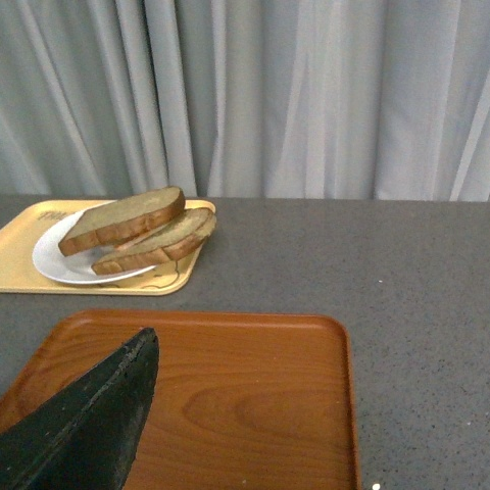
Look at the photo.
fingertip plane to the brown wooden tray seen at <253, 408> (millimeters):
160
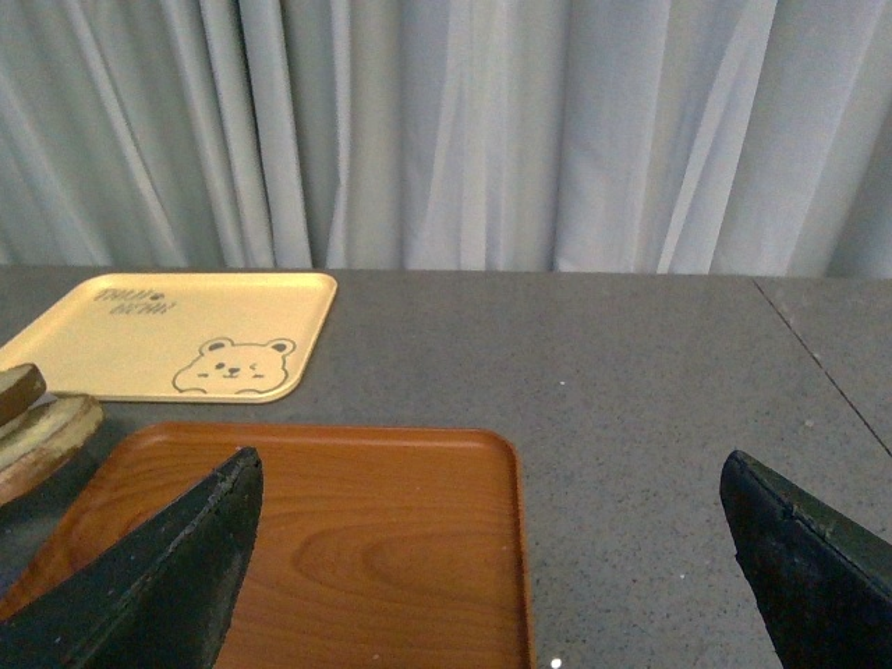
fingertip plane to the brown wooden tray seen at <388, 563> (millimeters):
157
